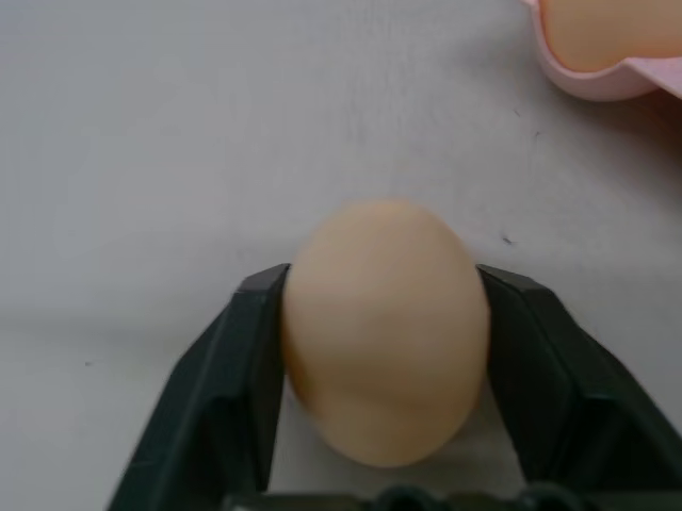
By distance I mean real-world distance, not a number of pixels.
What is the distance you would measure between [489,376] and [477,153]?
60mm

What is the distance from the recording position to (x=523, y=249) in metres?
0.098

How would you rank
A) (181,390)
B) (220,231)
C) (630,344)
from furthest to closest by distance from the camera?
1. (220,231)
2. (630,344)
3. (181,390)

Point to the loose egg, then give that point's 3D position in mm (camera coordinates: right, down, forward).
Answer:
[383,333], at (7, 13, 72)

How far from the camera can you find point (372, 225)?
0.081m

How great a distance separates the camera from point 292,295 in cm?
8.1

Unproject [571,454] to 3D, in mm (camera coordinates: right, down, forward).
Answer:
(36, 31, 64)

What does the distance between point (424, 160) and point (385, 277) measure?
0.175ft

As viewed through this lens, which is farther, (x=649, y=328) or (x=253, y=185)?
(x=253, y=185)

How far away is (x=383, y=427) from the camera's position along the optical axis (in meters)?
0.075

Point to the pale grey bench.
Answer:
[161,128]

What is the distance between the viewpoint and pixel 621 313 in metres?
0.089

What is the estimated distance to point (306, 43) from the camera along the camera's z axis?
132mm

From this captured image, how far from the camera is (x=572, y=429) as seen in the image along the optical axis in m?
0.062

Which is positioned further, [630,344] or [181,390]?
[630,344]

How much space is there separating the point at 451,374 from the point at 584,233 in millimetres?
54

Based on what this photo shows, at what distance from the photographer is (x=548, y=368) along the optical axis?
0.065 m

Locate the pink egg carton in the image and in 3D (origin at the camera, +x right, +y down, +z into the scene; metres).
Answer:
[597, 75], at (0.059, -0.042, 0.095)

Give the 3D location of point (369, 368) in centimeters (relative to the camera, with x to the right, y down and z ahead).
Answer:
(0.5, 1.9, 7.3)

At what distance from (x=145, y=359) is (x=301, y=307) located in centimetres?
4.1
